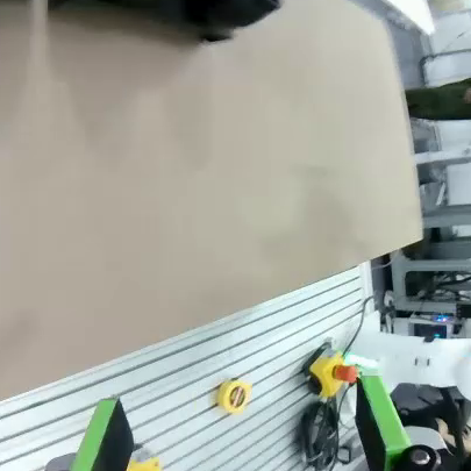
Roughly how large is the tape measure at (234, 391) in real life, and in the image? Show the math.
Physical span ≈ 5.7 cm
Endpoints: (228, 411), (238, 380)
Apparent span = √((238 − 228)² + (411 − 380)²) = 33 px
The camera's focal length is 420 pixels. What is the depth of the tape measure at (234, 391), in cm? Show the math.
Distance = focal length × physical span ÷ apparent span = 420 × 5.7 ÷ 33 = 72.5 cm
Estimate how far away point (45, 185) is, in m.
0.373
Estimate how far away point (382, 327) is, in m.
2.919
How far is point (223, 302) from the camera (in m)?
0.539
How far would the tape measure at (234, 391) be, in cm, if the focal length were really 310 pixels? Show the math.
Distance = focal length × physical span ÷ apparent span = 310 × 5.7 ÷ 33 = 53.5 cm
